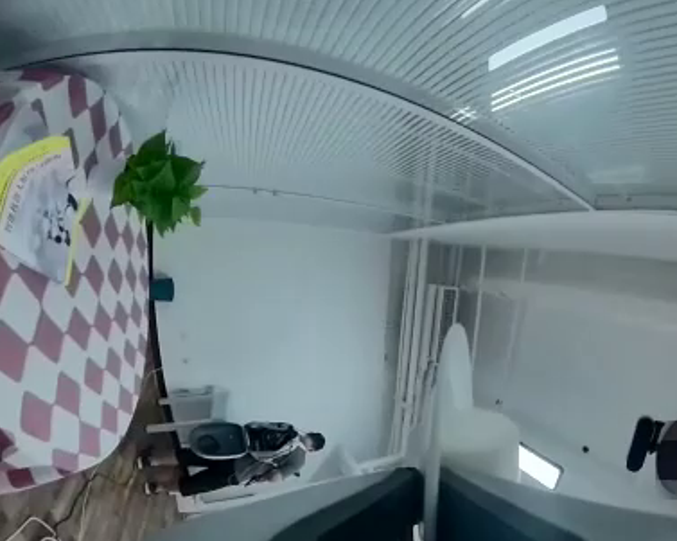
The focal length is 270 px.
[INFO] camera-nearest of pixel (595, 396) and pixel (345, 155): pixel (345, 155)
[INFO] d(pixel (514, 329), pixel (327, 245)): 220 cm
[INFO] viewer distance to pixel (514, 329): 234 cm
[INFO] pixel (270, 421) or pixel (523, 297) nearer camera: pixel (523, 297)
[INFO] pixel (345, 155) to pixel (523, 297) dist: 227 cm
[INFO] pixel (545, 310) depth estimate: 203 cm
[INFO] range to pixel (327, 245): 308 cm
